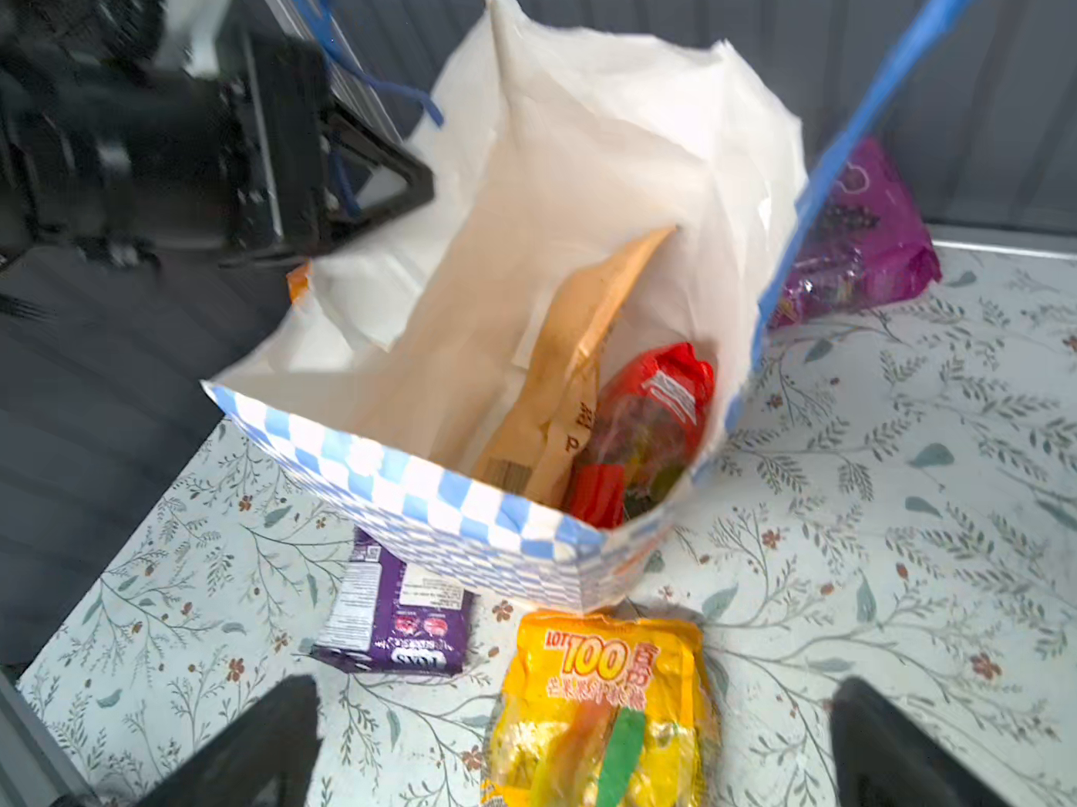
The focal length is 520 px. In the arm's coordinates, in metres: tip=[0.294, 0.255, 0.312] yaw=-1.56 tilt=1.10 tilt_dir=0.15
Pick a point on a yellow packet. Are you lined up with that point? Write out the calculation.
Yellow packet: pixel (603, 743)
Spot straight below the gripper: (691, 768)
Error right in the picture ≈ -0.049 m
Error up in the picture ≈ 0.013 m
Picture right, in the arm's axes = (cos(yaw), sin(yaw)) = (cos(-1.56), sin(-1.56)) = (0.011, -1.000)
Picture up, in the arm's axes = (-sin(yaw), cos(yaw)) = (1.000, 0.011)
Move = error right × picture right + error up × picture up = -0.049 × (0.011, -1.000) + 0.013 × (1.000, 0.011) = (0.012, 0.049) m
Goal = tip + move = (0.294, 0.255) + (0.012, 0.049) = (0.306, 0.304) m
Length of the move = √(0.012² + 0.049²) = 0.050 m
Lined up (within 0.02 m)? 0.050 ≥ 0.02, so no
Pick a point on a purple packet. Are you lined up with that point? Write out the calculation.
Purple packet: pixel (397, 618)
Spot straight below the gripper: (691, 768)
Error right in the picture ≈ -0.215 m
Error up in the picture ≈ 0.098 m
Picture right, in the arm's axes = (cos(yaw), sin(yaw)) = (cos(-1.56), sin(-1.56)) = (0.011, -1.000)
Picture up, in the arm's axes = (-sin(yaw), cos(yaw)) = (1.000, 0.011)
Move = error right × picture right + error up × picture up = -0.215 × (0.011, -1.000) + 0.098 × (1.000, 0.011) = (0.096, 0.216) m
Goal = tip + move = (0.294, 0.255) + (0.096, 0.216) = (0.390, 0.471) m
Length of the move = √(0.096² + 0.216²) = 0.236 m
Lined up (within 0.02 m)? 0.236 ≥ 0.02, so no
